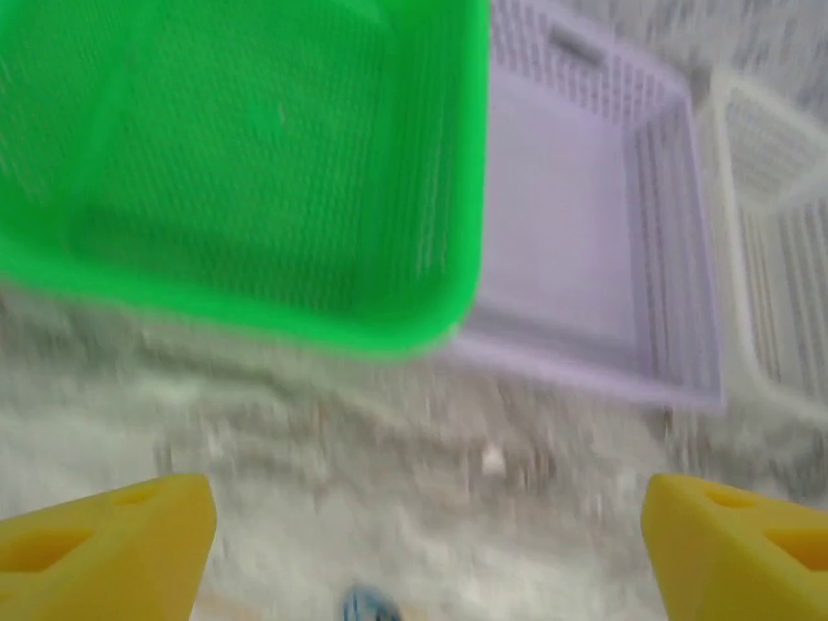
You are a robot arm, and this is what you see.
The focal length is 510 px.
**Question:** From the tips of the fingers, how far is it to the green basket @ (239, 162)? No need to be exact.
**Answer:** ~13 inches

